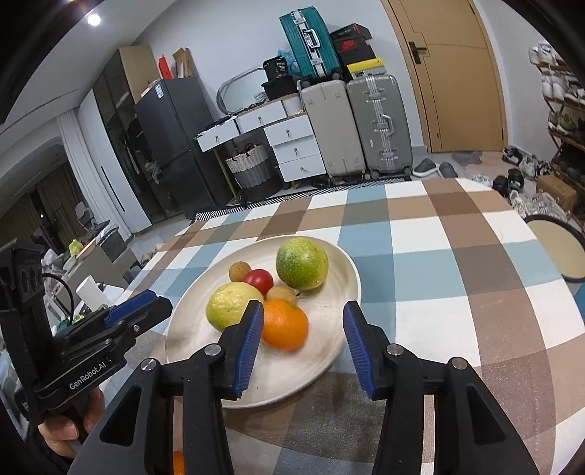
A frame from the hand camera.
Q1. Give me the depth of point column 149, row 154.
[1] 1.93 meters
[2] 1.23 meters
A1. 1

Q2. Point column 310, row 337 is how far from the camera?
[1] 0.39 meters
[2] 0.08 meters
[3] 0.18 meters
A2. 3

Q3. I'd like the distance from the camera to point column 393, row 210.
[1] 0.30 meters
[2] 0.09 meters
[3] 0.16 meters
[4] 0.54 meters
A3. 1

Q4. How far away from the viewer does point column 457, row 155 sit?
[1] 3.31 meters
[2] 15.06 meters
[3] 1.55 meters
[4] 7.06 meters
A4. 3

Q5. Estimate how far from the lens point column 144, row 179 is.
[1] 4.25 meters
[2] 2.17 meters
[3] 8.31 meters
A5. 2

Q6. How much distance separates the camera from point column 286, row 380?
[1] 0.15 meters
[2] 0.28 meters
A6. 1

Q7. Looking at this photo, what's the depth of point column 285, row 145?
[1] 1.60 meters
[2] 0.91 meters
A7. 1

Q8. Give me the direct distance from point column 286, row 380 to point column 457, row 155.
[1] 0.48 meters
[2] 1.03 meters
[3] 2.23 meters
A8. 3

